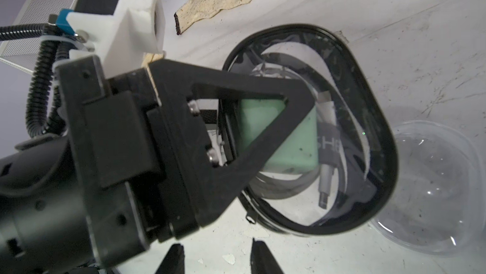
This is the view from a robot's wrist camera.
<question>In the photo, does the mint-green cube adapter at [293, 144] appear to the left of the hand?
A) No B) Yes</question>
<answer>A</answer>
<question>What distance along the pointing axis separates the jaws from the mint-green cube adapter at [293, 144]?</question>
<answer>0.03 metres</answer>
